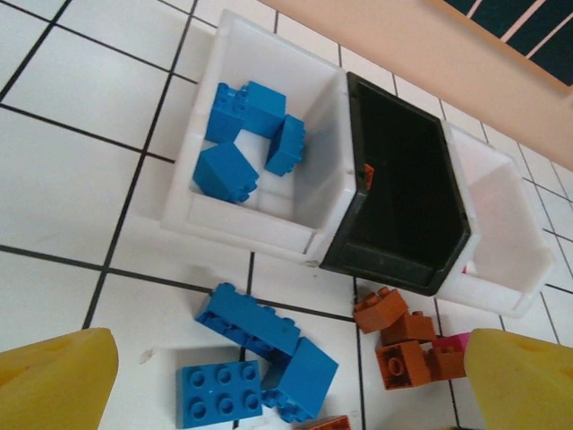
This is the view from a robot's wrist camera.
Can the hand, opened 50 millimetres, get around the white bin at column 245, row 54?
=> no
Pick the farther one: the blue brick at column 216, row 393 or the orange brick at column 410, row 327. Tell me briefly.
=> The orange brick, by depth.
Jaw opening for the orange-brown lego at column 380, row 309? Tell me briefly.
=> Best guess: 28 millimetres.
